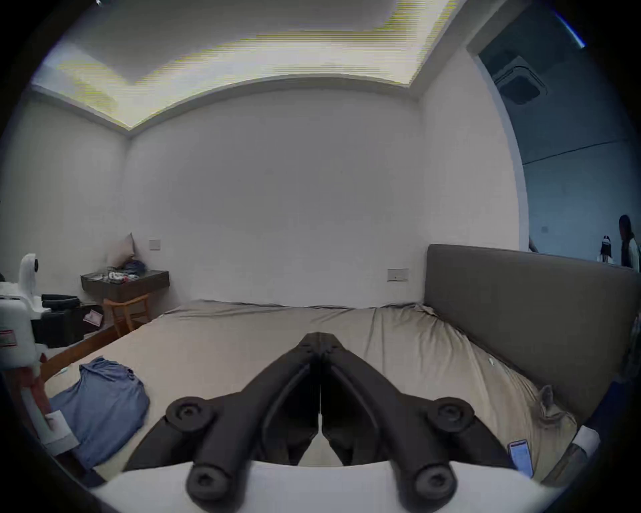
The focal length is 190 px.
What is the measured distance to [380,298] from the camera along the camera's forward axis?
4.654ft

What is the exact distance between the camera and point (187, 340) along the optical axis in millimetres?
788

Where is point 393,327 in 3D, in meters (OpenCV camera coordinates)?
(0.445, 0.427, 1.048)

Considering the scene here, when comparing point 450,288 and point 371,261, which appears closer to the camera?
point 450,288

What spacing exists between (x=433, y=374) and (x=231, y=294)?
1451 mm

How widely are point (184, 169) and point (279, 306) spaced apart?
58.26 inches

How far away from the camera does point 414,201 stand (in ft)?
4.388

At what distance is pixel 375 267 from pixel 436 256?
0.471 metres

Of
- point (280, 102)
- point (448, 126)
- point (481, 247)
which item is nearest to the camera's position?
point (481, 247)

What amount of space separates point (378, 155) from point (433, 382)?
1486mm

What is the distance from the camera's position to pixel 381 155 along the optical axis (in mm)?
1302

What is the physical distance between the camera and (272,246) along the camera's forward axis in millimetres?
1376

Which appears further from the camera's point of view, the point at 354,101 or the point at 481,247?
the point at 354,101

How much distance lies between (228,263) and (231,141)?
1.027 m

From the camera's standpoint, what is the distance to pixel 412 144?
1.286 metres

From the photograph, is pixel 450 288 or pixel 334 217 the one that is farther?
pixel 334 217

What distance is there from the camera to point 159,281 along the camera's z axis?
1264 millimetres

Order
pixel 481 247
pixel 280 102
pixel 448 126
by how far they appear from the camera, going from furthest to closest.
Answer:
1. pixel 280 102
2. pixel 448 126
3. pixel 481 247

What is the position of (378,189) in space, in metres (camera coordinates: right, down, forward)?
(0.434, -0.509, 1.332)

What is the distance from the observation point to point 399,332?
97.4 cm

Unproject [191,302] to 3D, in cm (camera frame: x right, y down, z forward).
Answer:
(-108.3, 38.0, 132.4)

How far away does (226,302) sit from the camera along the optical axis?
4.662ft

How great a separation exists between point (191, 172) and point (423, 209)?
199.1cm
